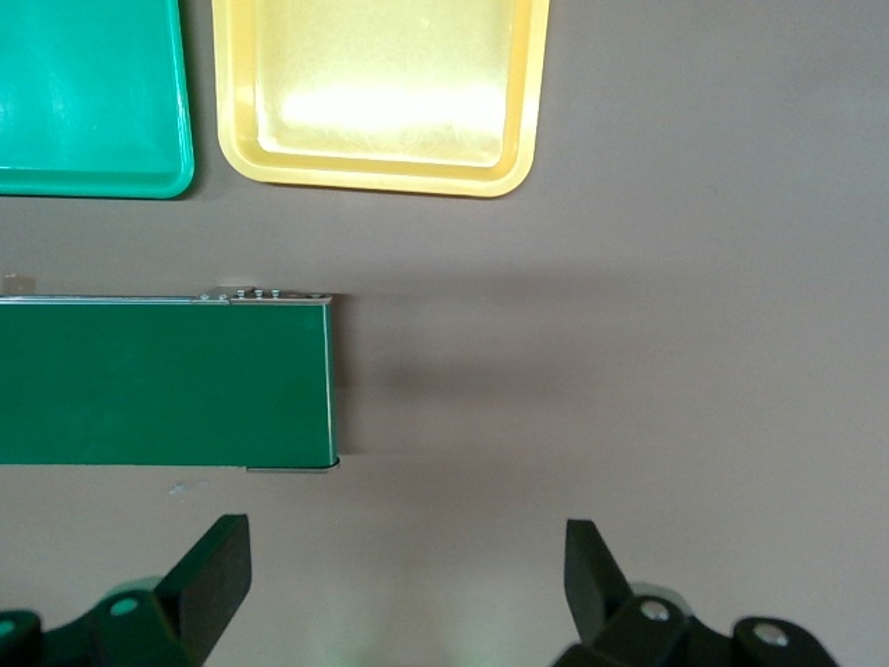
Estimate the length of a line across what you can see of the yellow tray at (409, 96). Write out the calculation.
Real size: about 26.4 cm
Edge pixels: (217, 98), (538, 98)
Size in pixels = 538 - 217 = 321 px
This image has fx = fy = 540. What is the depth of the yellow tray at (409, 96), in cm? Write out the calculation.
Depth = focal length * real size / size in pixels = 540 * 26.4 / 321 = 44.4 cm
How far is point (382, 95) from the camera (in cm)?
46.3
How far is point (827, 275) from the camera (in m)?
0.508
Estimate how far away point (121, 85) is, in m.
0.459
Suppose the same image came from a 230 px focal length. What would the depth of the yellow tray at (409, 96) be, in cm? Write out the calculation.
Depth = focal length * real size / size in pixels = 230 * 26.4 / 321 = 18.9 cm
